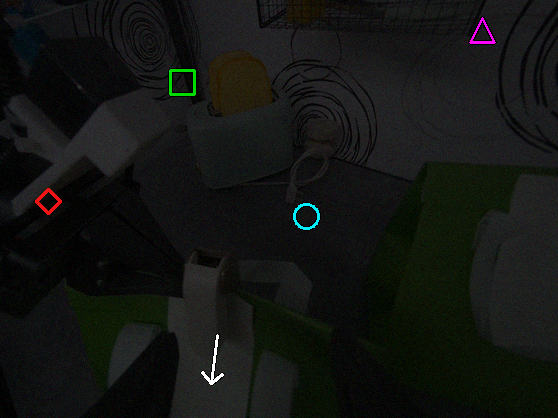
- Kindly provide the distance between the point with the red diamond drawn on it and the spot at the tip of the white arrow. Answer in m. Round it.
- 0.16 metres
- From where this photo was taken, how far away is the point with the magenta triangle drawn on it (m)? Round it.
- 0.39 metres
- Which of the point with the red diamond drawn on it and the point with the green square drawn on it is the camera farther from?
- The point with the green square drawn on it
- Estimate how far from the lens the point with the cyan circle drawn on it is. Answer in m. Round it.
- 0.50 metres
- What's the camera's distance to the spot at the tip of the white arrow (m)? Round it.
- 0.17 metres
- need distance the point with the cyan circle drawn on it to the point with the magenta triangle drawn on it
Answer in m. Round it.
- 0.38 metres
